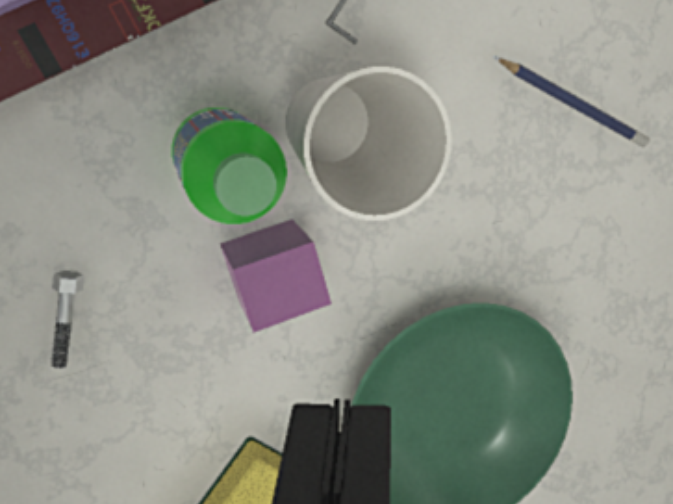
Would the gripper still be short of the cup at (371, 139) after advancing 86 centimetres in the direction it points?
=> Nope.
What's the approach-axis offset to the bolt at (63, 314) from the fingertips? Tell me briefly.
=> Estimated 30 centimetres.
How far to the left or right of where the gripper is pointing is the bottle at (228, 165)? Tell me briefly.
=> Something like 7 centimetres to the left.
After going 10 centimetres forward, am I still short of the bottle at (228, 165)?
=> Yep.
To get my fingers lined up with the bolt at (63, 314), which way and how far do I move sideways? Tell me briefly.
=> Maybe 20 centimetres to the left.
